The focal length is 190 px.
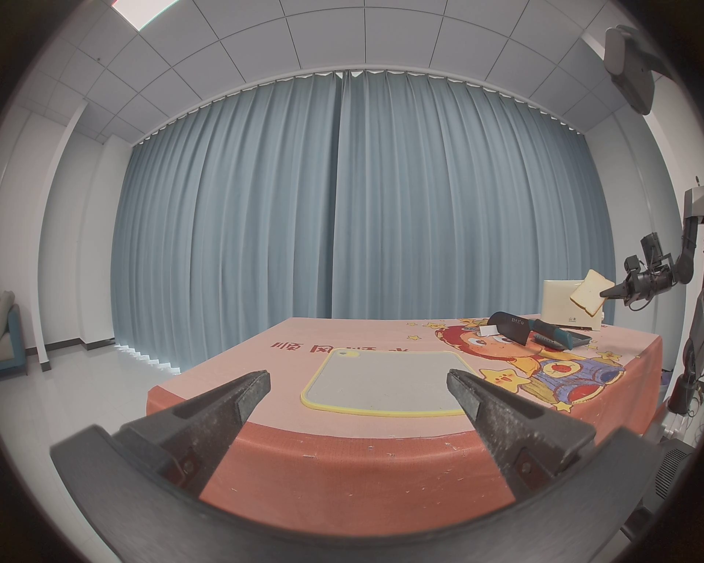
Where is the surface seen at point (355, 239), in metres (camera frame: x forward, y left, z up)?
(1.219, -0.029, 0.261)

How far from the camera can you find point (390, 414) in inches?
7.17

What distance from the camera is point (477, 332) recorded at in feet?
1.609

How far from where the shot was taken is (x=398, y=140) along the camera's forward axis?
3.904 ft

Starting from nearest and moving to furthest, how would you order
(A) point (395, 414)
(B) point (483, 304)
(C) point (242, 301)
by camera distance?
(A) point (395, 414) → (B) point (483, 304) → (C) point (242, 301)

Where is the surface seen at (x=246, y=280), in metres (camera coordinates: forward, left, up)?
(1.250, 0.740, -0.003)

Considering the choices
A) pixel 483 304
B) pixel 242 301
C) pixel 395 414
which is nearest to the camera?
pixel 395 414

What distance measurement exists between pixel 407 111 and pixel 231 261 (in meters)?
1.801

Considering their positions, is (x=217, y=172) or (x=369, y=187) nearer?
(x=369, y=187)

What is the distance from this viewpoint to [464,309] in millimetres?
1169

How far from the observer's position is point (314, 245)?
1.193 metres

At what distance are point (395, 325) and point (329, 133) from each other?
1.412 m

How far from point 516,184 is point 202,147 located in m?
2.790

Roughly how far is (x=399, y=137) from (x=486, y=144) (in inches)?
29.45

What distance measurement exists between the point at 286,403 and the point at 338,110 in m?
1.829

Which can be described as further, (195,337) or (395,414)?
(195,337)

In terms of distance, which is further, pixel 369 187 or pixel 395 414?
pixel 369 187

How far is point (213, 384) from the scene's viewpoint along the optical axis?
0.215 metres

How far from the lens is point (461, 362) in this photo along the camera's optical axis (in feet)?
0.995

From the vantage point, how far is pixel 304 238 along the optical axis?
1.213 metres

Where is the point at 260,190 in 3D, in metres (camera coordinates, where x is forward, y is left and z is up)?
(1.262, 0.673, 0.666)

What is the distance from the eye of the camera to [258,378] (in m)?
0.088

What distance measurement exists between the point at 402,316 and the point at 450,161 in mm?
1167
